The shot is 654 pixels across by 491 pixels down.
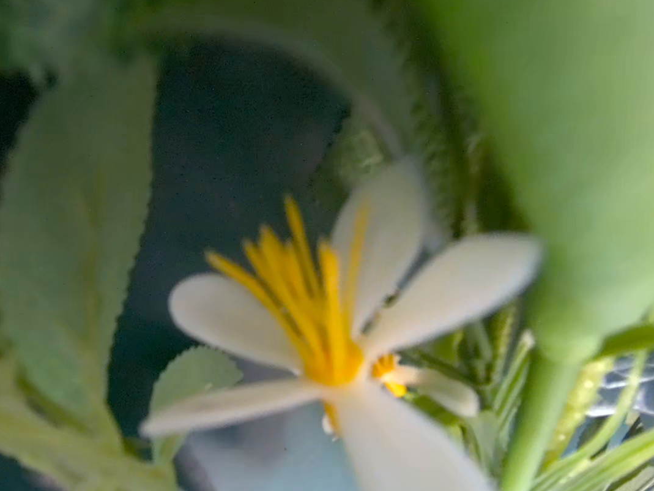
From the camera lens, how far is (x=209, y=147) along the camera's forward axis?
0.060m

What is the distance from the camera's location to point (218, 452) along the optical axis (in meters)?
0.085

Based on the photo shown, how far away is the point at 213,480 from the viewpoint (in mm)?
87

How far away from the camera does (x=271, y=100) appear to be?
6.4cm

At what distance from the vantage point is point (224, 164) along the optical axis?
6.2cm

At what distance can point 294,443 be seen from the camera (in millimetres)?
100

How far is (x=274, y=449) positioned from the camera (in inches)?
3.78

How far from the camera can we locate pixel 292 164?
0.230 ft
